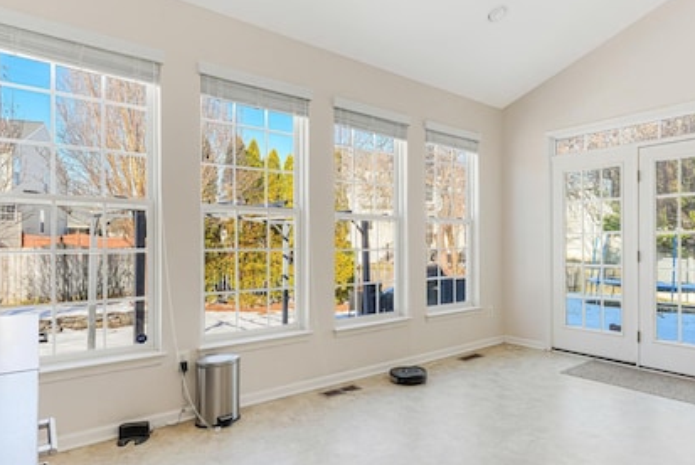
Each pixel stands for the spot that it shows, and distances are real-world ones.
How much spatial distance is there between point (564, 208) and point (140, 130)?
4.04 m

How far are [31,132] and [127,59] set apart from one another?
27.7 inches

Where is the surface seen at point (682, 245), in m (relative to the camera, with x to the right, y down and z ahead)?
(2.91, 0.11, 4.00)

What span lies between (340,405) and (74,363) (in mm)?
1728

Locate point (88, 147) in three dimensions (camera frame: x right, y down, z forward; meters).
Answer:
(-1.57, -0.51, 2.97)

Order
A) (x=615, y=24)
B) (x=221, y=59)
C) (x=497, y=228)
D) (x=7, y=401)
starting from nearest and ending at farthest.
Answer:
(x=7, y=401) → (x=221, y=59) → (x=615, y=24) → (x=497, y=228)

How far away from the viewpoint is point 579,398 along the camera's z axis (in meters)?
3.47

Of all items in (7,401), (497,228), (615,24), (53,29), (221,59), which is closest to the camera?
(7,401)

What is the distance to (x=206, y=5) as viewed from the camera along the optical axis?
3.33m

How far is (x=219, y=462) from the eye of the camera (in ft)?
8.36

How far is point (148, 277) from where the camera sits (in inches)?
123

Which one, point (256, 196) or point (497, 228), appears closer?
point (256, 196)

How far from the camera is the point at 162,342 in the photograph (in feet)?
10.2

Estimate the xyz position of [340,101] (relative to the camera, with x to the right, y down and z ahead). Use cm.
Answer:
(-5, -108, 397)

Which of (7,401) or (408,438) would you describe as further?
(408,438)

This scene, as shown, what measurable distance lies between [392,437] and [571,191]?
3317 millimetres

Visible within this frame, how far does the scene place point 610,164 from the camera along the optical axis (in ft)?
14.8

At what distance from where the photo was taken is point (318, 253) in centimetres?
384

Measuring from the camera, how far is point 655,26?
419 cm

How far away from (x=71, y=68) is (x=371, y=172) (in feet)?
7.76

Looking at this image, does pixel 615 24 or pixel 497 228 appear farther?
pixel 497 228

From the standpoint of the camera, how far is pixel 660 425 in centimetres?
295

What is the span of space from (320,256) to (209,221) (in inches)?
36.3
